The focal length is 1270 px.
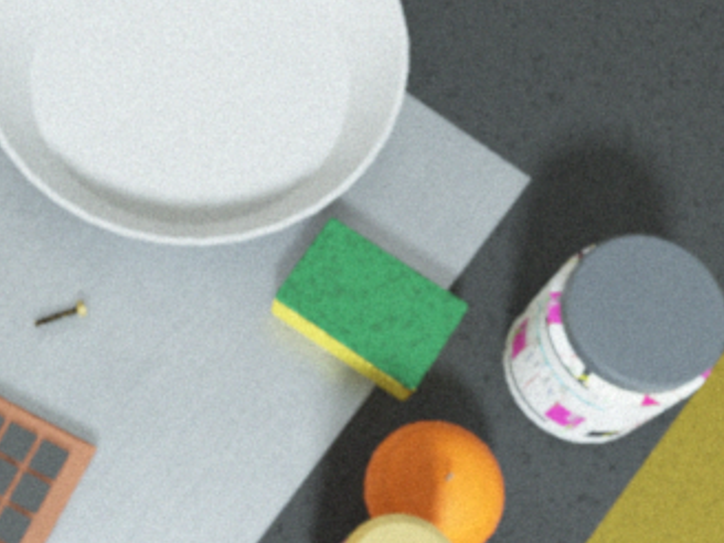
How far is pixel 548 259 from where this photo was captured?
0.73 metres

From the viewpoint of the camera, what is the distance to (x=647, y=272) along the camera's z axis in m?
0.61

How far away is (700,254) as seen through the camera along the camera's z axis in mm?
743

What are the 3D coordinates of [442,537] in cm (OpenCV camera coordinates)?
(3.2, 10.9, 53.5)

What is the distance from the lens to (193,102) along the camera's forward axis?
72.4 centimetres

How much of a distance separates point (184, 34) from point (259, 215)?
125 millimetres

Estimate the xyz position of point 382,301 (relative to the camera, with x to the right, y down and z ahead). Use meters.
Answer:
(0.011, 0.016, 0.675)

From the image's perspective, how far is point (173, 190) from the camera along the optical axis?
0.70 metres

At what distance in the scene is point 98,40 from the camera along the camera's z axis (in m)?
0.73

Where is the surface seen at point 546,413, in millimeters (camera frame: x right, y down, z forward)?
(94, 73, 672)

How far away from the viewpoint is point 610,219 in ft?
2.44

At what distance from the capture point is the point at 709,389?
1.60 meters

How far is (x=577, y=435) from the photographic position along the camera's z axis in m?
0.68
